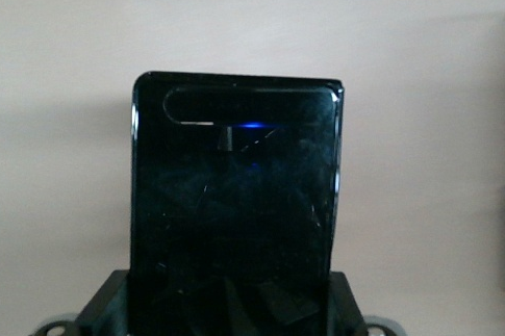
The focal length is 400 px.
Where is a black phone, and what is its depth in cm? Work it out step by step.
Pixel: (237, 153)
Endpoints: (132, 229), (334, 232)
Apparent size = √((334 - 132)² + (232 - 229)²) = 202 px
True size ≈ 7.0 cm
Depth = focal length × true size / apparent size = 400 × 7.0 / 202 = 13.9 cm
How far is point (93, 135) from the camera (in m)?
0.283
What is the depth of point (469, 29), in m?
0.294
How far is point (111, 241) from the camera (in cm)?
29.5
